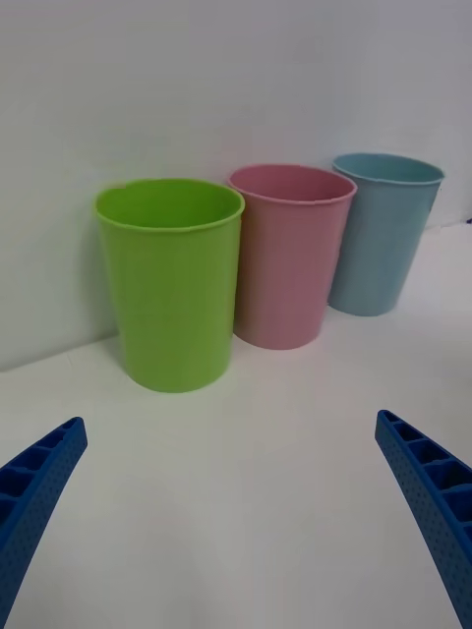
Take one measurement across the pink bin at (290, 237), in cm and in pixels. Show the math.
Actual size ≈ 26.4 cm
Opposite edges: (293, 165), (293, 347)
Size in the image = 347 - 165 = 182 px
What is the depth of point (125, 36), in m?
0.405
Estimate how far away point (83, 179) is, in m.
0.452
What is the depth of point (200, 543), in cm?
34.0
